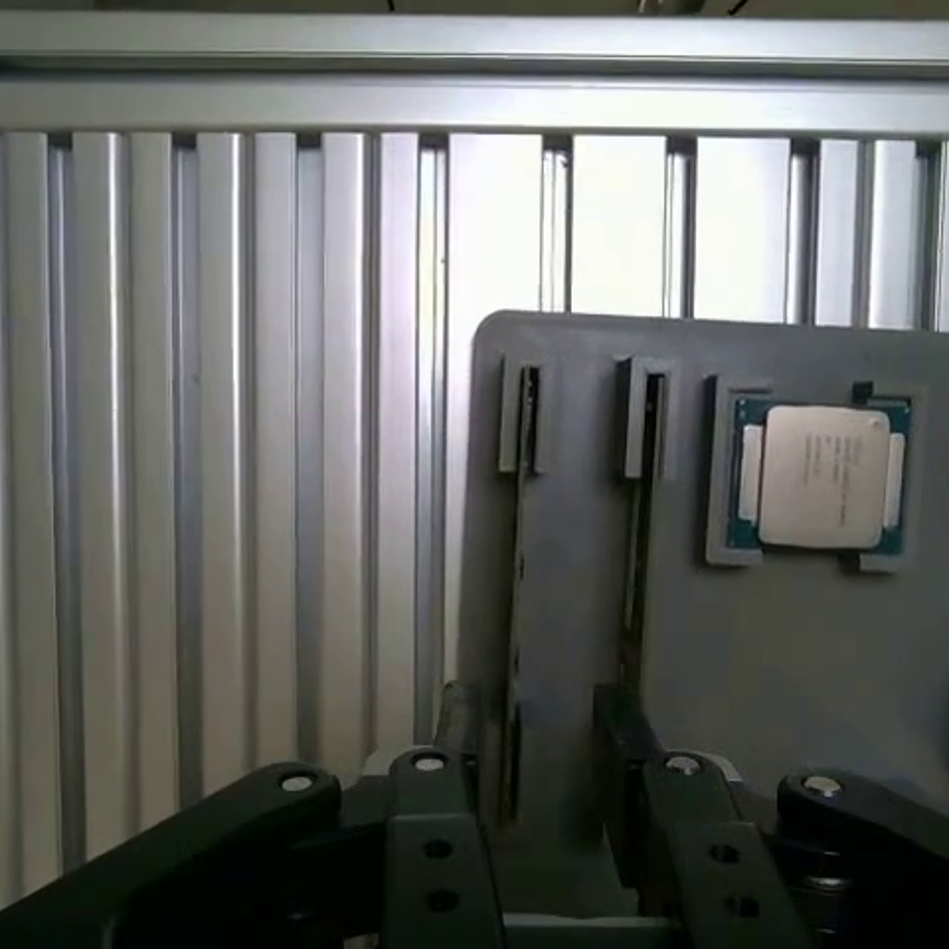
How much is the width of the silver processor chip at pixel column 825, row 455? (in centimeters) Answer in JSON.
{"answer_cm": 3.8}
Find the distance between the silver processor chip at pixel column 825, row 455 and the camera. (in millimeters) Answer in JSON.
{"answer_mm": 231}
